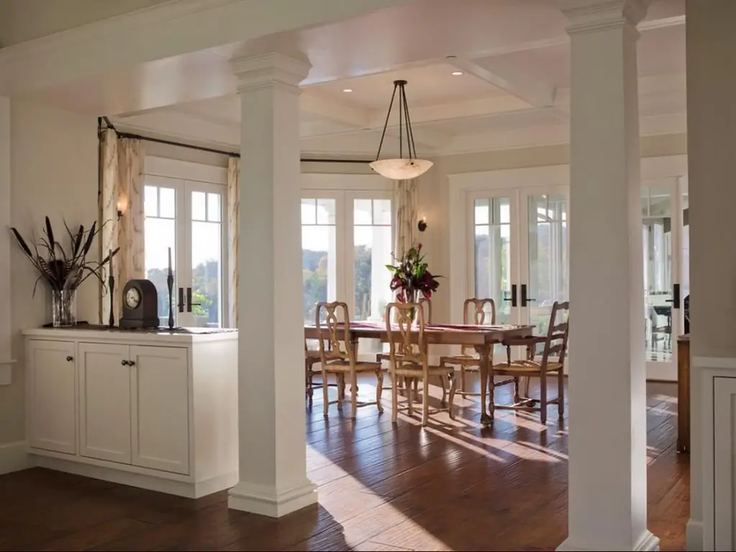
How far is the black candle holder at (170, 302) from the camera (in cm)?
492.0
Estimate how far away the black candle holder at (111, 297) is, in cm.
538.3
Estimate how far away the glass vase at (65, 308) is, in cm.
545.3
